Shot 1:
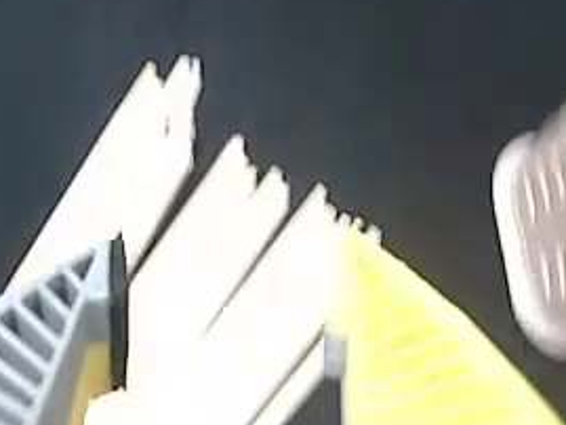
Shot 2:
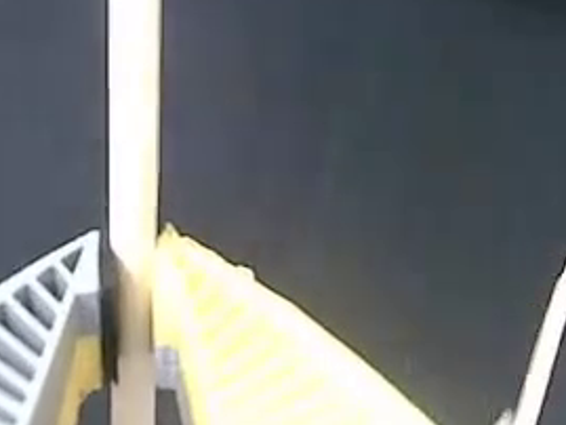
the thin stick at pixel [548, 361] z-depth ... 33.9 cm
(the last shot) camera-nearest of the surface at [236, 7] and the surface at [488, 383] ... the surface at [488, 383]
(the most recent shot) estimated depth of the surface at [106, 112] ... 36.4 cm
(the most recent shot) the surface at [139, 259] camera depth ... 12.7 cm
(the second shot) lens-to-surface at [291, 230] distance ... 34.9 cm
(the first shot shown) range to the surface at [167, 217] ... 34.4 cm
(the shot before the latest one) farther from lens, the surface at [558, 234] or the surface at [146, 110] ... the surface at [146, 110]
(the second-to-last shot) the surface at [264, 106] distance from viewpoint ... 35.4 cm
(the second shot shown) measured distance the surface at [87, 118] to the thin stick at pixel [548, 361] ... 18.3 cm
